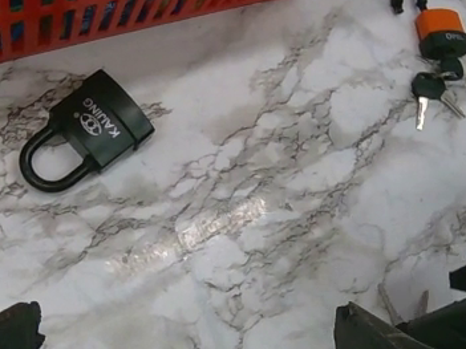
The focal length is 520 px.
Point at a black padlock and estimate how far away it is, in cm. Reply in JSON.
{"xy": [100, 120], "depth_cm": 34.6}
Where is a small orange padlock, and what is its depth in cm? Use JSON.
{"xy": [445, 40], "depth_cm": 47.1}
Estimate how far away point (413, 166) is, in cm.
46.1
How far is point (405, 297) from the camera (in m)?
0.432
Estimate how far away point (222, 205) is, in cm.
39.3
